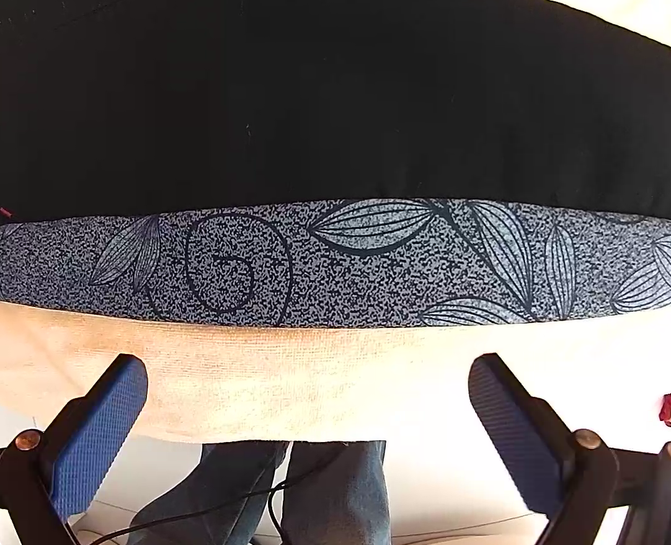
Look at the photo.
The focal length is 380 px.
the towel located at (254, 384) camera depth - 22.9cm.
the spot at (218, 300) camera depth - 18.8cm.
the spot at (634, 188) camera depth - 17.0cm.
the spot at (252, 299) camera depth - 18.8cm.
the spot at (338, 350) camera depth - 21.0cm.
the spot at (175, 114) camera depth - 18.1cm.
